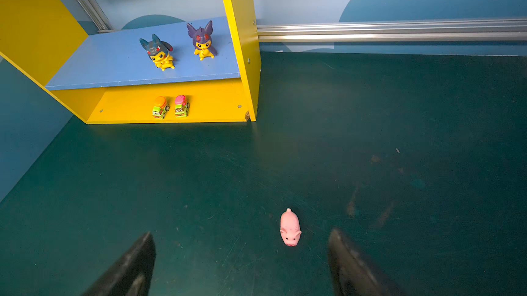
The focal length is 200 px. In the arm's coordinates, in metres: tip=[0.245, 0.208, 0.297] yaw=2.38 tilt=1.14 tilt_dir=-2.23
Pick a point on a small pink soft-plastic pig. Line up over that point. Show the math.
Small pink soft-plastic pig: at (290, 230)
Spot straight below the gripper: (275, 285)
Offset right in the picture: about 0.033 m
Offset up in the picture: about 0.066 m
Picture right, in the arm's axes = (cos(yaw), sin(yaw)) = (cos(2.38), sin(2.38)) = (-0.724, 0.690)
Picture up, in the arm's axes = (-sin(yaw), cos(yaw)) = (-0.690, -0.724)
Move = offset right * picture right + offset up * picture up = 0.033 * (-0.724, 0.690) + 0.066 * (-0.690, -0.724) = (-0.069, -0.025) m
Target = tip + move = (0.245, 0.208) + (-0.069, -0.025) = (0.176, 0.183) m
Length of the move = sqrt((-0.069)^2 + (-0.025)^2) = 0.073 m
Lined up already (within 0.02 m)? 0.073 >= 0.02, so no
